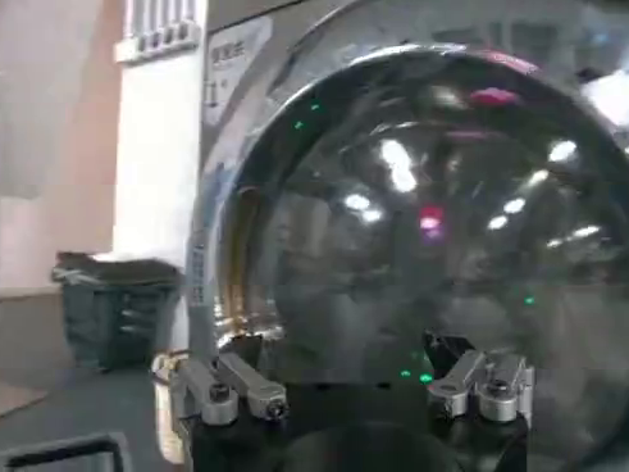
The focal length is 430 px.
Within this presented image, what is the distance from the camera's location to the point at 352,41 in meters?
0.412

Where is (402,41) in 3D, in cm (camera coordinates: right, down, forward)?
(7.9, -17.3, 38.0)

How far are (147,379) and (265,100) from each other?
1059 millimetres

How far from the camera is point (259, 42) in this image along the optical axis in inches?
20.38

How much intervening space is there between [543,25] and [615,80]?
0.068 metres

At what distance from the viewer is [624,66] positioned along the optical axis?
289 mm

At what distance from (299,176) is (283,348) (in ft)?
0.667

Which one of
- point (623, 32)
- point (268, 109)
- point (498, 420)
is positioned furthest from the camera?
point (268, 109)

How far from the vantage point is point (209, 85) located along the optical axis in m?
0.575

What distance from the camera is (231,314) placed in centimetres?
50.0

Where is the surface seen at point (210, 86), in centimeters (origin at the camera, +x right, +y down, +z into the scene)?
(-13.8, -19.9, 57.3)

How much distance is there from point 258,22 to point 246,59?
1.76 inches

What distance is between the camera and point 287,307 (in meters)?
0.508

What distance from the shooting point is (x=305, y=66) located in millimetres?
445

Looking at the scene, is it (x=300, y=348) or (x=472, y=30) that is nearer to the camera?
(x=472, y=30)

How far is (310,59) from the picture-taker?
0.442 metres

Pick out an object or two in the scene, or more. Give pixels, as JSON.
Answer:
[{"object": "dryer door", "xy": [450, 218]}]

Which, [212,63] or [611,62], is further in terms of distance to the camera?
[212,63]
